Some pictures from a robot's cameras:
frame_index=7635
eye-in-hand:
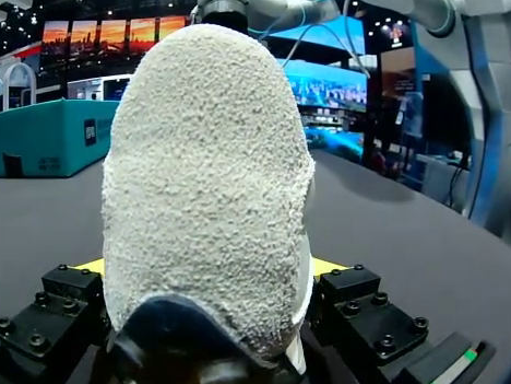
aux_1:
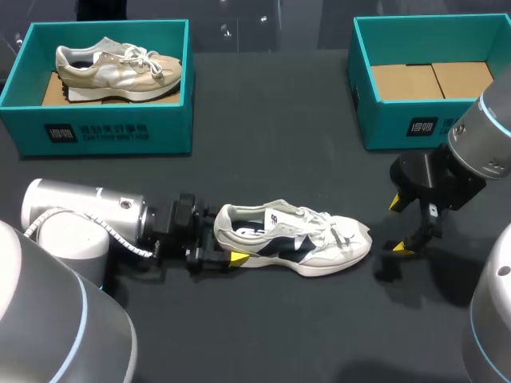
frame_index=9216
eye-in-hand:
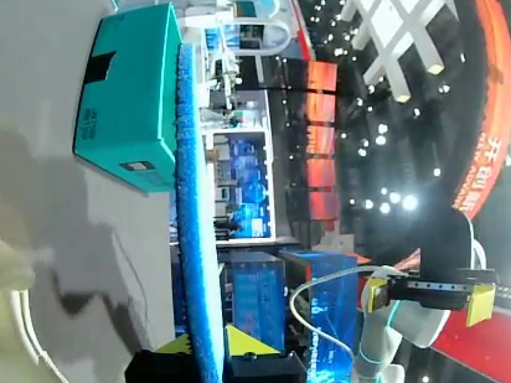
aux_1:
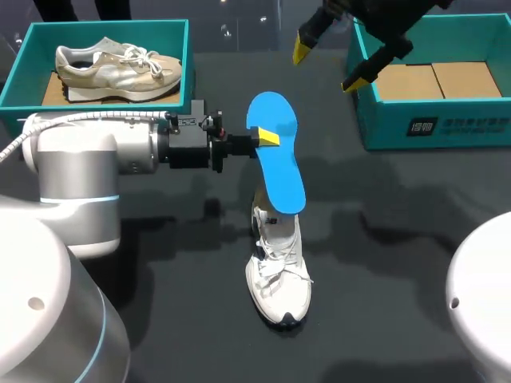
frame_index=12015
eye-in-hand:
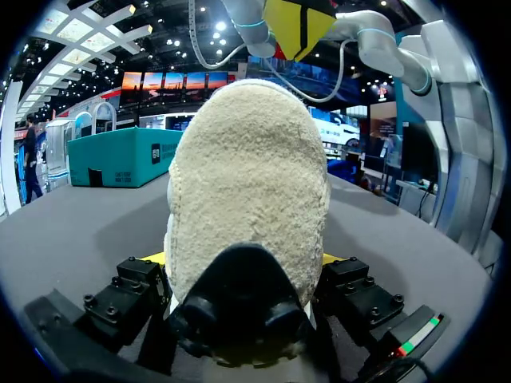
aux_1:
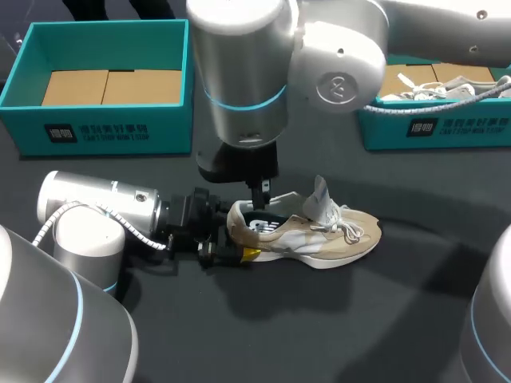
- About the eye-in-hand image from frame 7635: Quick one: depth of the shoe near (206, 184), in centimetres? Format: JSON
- {"answer_cm": 4.9}
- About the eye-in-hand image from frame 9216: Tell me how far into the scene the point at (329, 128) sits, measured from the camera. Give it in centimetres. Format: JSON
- {"answer_cm": 610.1}
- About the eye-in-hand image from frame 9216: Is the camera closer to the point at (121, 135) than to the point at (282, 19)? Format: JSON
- {"answer": true}
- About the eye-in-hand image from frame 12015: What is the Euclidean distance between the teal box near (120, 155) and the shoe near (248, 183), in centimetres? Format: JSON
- {"answer_cm": 38.7}
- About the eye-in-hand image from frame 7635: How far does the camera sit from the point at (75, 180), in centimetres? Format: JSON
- {"answer_cm": 30.4}
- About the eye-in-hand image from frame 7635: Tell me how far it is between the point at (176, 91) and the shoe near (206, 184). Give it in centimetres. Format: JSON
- {"answer_cm": 2.3}
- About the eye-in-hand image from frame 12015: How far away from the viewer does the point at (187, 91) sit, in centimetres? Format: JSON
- {"answer_cm": 438.0}
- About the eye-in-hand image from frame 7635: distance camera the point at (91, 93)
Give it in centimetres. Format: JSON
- {"answer_cm": 365.0}
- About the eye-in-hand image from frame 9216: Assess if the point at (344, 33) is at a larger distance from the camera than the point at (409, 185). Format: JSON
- {"answer": true}
